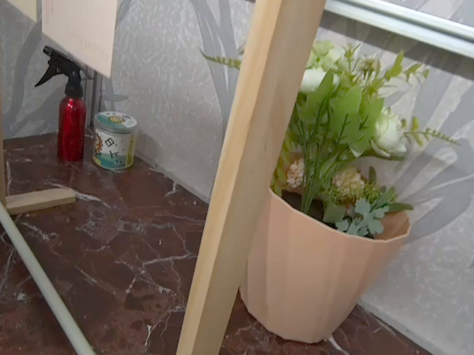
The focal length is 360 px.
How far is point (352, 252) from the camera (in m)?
0.379
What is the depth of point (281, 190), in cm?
48.3
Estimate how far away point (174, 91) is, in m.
0.750
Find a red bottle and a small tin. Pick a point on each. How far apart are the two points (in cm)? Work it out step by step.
Red bottle: at (67, 69), depth ≈ 63.8 cm
Small tin: at (112, 124), depth ≈ 68.4 cm
Gap across the image ≈ 10.6 cm
Depth gap = 68.4 - 63.8 = 4.6 cm
Straight-line distance = √(gap across the image² + depth gap²) = √(10.6² + 4.6²) = 11.6 cm
